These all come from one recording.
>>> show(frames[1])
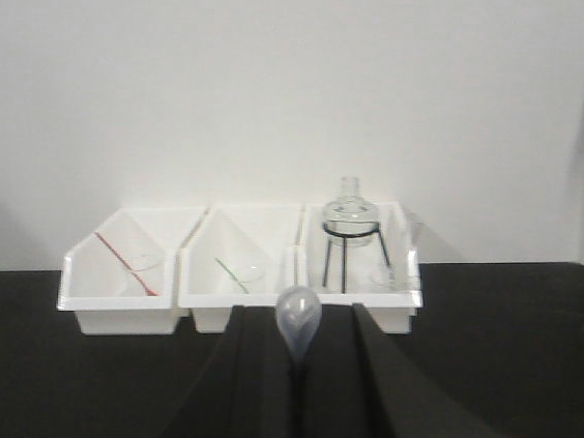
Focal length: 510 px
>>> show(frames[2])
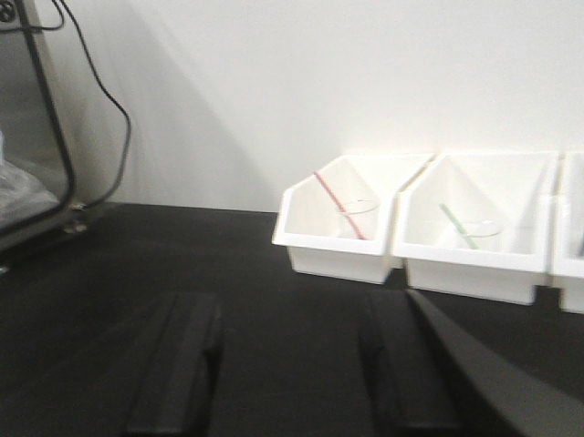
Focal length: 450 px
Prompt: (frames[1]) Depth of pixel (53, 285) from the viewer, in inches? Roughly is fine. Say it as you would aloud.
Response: Thirty-four inches.

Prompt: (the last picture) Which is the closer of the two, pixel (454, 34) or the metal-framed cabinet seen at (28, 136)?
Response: Pixel (454, 34).

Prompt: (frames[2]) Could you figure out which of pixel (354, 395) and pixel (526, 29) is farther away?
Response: Pixel (526, 29).

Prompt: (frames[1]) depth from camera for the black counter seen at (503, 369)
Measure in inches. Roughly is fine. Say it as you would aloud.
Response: Twenty-three inches.

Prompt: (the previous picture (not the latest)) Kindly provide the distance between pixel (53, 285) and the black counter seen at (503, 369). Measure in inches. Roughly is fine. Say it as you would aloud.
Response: Twenty-seven inches.

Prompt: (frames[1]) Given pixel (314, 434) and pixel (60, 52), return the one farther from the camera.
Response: Pixel (60, 52).

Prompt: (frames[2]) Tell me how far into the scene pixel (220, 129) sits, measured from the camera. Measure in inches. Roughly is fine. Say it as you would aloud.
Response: Thirty-four inches.

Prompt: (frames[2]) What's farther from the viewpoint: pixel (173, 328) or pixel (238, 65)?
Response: Pixel (238, 65).

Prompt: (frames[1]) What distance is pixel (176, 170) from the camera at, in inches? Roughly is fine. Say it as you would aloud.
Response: Thirty-three inches.

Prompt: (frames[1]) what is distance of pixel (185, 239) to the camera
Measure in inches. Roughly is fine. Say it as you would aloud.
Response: Twenty-nine inches.

